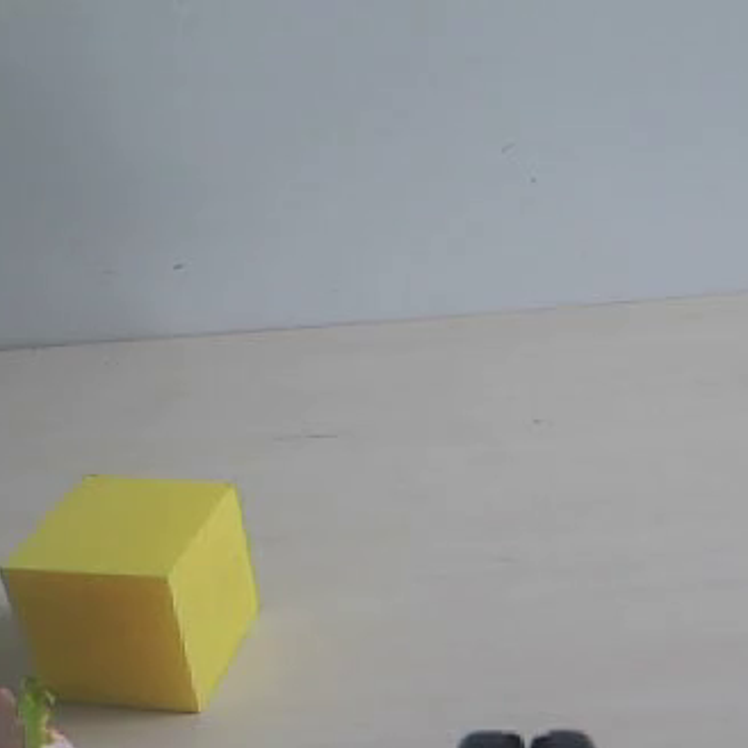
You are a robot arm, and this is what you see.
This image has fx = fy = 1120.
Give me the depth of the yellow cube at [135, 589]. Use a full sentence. The range from the camera to the yellow cube at [135, 589] is 36.1 centimeters.
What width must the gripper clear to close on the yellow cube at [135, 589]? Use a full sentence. From the image, the width of the yellow cube at [135, 589] is estimated at 8.8 centimeters.
